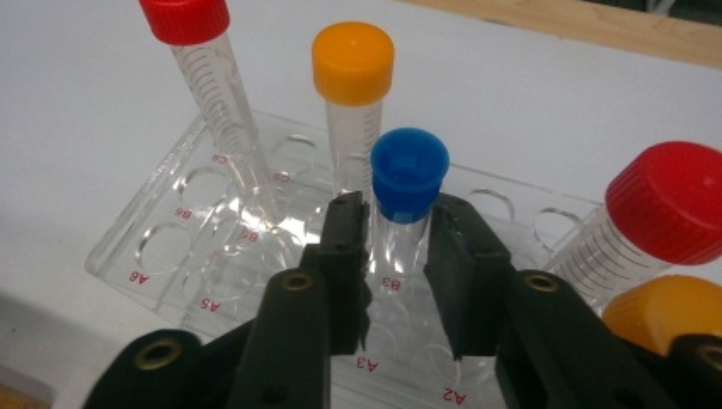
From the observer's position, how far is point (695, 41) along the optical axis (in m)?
0.320

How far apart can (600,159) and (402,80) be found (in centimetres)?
13.7

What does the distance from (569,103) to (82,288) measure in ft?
1.018

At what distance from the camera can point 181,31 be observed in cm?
9.5

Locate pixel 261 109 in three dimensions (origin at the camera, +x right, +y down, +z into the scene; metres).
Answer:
(-0.066, -0.063, 0.246)

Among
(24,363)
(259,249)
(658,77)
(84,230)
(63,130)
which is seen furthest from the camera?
(658,77)

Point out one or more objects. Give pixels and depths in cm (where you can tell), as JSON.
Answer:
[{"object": "clear plastic rack", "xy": [155, 256]}, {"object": "blue-capped tube", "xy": [409, 171], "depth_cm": 6.8}]

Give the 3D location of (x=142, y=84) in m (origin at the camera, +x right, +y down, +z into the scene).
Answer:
(-0.153, -0.084, 0.258)

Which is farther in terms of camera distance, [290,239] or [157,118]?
[157,118]

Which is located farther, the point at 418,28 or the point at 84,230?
the point at 418,28

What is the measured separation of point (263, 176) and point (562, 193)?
0.172 m

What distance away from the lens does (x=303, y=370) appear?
0.165ft

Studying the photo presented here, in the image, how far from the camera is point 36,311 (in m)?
0.176

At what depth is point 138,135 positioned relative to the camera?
0.768ft

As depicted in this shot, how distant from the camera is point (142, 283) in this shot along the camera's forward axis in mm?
111

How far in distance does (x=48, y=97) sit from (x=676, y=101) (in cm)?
43.1

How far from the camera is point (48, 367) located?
16.3cm

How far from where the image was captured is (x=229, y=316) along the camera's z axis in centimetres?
10.6
